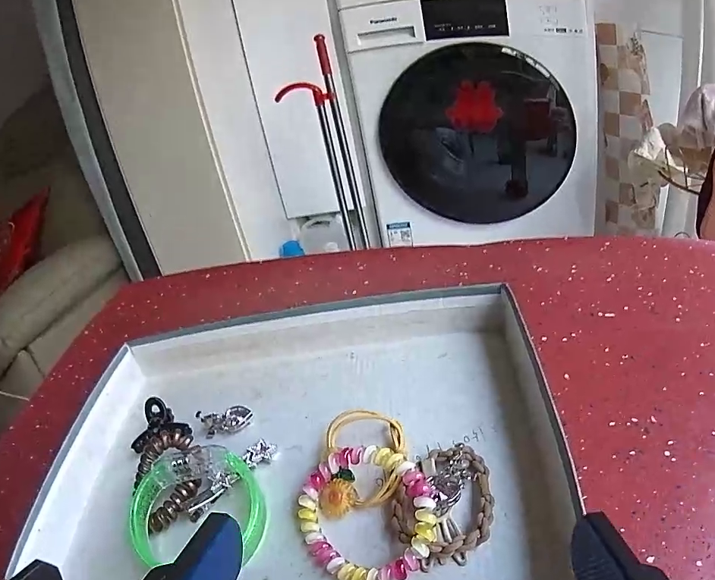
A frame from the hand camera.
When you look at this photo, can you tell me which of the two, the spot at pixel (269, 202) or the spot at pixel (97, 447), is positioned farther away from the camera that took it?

The spot at pixel (269, 202)

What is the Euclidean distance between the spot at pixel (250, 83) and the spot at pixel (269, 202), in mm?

341 mm

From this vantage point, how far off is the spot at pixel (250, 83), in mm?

1157 mm

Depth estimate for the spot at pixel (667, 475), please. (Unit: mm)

182 mm

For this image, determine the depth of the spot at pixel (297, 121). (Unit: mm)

1197 mm

